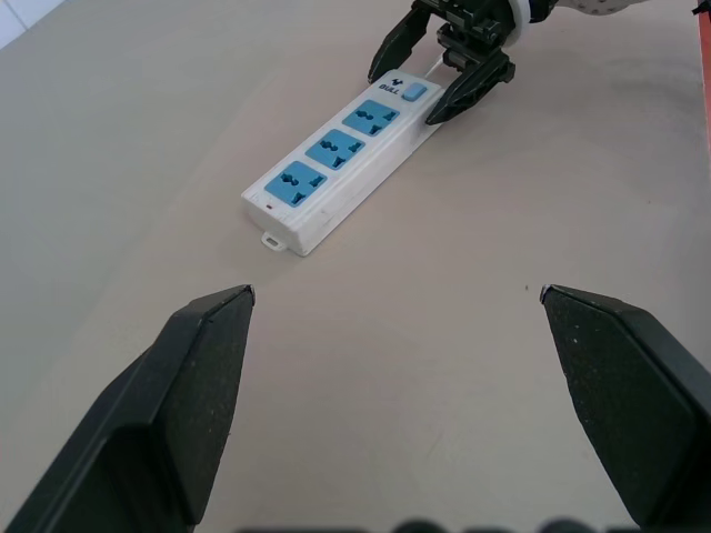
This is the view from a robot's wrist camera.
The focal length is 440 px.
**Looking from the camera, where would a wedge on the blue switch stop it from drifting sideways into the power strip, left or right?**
left

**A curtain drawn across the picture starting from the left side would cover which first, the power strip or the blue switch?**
the power strip

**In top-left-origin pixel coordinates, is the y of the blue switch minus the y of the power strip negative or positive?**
negative

